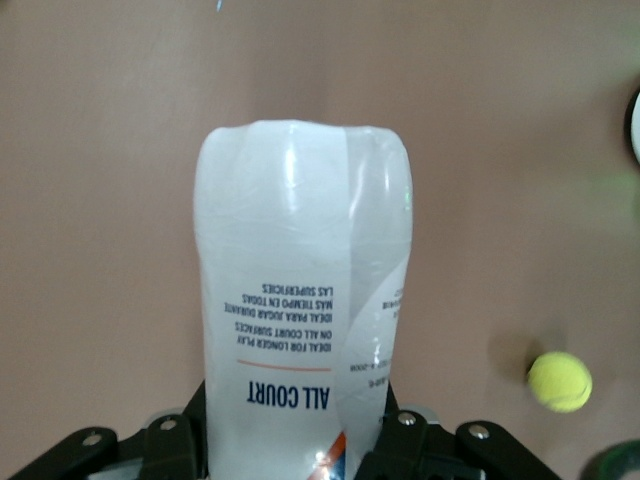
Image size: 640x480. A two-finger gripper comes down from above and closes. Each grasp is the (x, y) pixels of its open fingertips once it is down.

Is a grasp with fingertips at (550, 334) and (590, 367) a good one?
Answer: No

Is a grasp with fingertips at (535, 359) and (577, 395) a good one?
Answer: Yes

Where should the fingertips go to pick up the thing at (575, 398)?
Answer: [[535, 403], [579, 354]]

